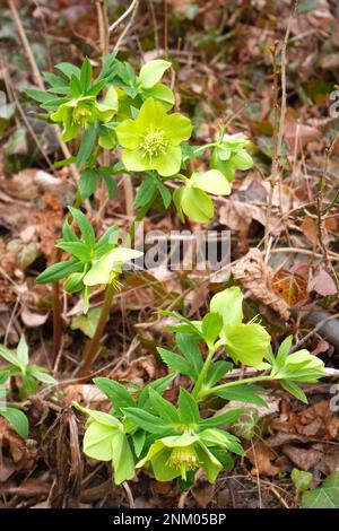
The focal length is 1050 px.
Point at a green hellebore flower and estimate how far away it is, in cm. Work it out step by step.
Pixel: (181, 458)
Edge pixels: (141, 459), (222, 464)
Size in the image = √((222 - 141)² + (464 - 459)²) = 81 px
True size ≈ 5.0 cm
Distance from the camera = focal length × true size / size in the image = 1050 × 5.0 / 81 = 64.8 cm
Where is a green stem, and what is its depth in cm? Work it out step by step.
Pixel: (106, 306)
Edge pixels: (81, 376), (149, 202)
Size in the image = √((149 - 81)² + (376 - 202)²) = 187 px
True size ≈ 14.8 cm
Distance from the camera = focal length × true size / size in the image = 1050 × 14.8 / 187 = 83.1 cm
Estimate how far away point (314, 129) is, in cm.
98.7
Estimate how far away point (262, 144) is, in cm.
100.1
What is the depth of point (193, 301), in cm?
86.5
